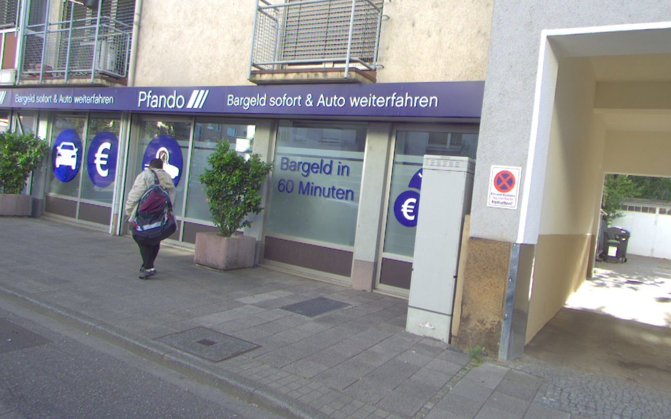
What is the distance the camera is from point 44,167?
12.0 meters

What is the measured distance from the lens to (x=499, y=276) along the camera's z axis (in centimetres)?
443

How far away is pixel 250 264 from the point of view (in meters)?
7.76

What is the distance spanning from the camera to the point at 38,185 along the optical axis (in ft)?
39.3

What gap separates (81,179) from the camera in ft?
41.0

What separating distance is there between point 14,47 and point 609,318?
537 inches

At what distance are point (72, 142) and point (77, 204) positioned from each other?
1.41 meters

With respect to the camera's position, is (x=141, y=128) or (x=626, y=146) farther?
(x=626, y=146)

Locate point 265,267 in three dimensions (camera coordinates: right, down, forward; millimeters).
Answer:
(-1148, 935, 8031)

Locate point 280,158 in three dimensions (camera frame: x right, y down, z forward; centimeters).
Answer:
(-94, -85, 824)

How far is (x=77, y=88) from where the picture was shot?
34.1 ft

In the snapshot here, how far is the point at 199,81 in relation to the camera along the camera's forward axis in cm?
906

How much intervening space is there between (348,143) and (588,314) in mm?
5856

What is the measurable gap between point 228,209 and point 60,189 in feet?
23.4

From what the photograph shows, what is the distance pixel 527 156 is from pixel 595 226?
1046 cm

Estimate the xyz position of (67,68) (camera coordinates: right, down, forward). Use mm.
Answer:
(-5482, -2793, 10279)

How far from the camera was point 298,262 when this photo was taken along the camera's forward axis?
7.69 metres

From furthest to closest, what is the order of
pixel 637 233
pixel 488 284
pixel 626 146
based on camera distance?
1. pixel 637 233
2. pixel 626 146
3. pixel 488 284

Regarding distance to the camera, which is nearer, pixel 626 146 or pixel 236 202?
pixel 236 202

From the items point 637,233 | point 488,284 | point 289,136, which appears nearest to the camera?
point 488,284

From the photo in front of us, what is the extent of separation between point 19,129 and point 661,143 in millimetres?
16861

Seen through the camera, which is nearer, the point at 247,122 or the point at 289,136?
the point at 289,136

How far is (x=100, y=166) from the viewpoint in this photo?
10.8 meters
